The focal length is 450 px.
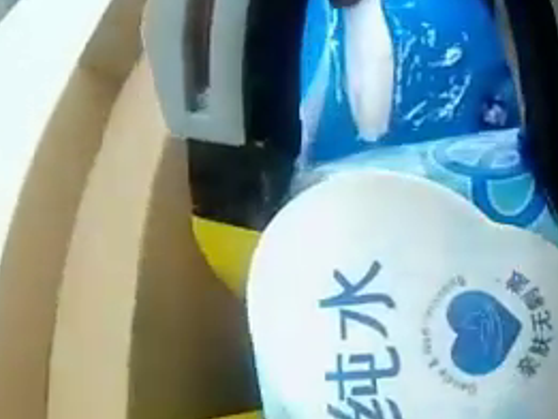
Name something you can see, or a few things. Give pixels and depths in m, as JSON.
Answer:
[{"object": "brown cardboard shoe box", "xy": [69, 338], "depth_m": 0.203}]

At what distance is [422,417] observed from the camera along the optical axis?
77 mm

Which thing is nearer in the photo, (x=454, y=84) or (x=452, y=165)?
(x=452, y=165)

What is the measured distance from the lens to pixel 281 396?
0.094m

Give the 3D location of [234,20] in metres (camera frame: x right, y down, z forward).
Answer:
(-0.011, -0.036, 0.083)

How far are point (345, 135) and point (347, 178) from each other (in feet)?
0.163

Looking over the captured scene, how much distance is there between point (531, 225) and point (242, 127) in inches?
2.59

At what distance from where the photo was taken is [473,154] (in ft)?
0.326

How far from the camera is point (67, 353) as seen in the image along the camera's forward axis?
0.656ft

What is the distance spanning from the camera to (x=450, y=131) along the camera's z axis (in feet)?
0.452

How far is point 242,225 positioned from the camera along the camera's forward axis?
0.370 ft

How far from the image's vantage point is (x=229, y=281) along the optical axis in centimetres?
12.8

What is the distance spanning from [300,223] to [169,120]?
1.53 inches

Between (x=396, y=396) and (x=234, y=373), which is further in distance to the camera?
(x=234, y=373)

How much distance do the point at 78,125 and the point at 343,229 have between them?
0.221 metres

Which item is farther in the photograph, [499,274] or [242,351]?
[242,351]

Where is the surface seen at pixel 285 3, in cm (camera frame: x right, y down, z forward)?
(-0.1, -4.2, 8.8)

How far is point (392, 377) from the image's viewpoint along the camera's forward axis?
0.270 ft
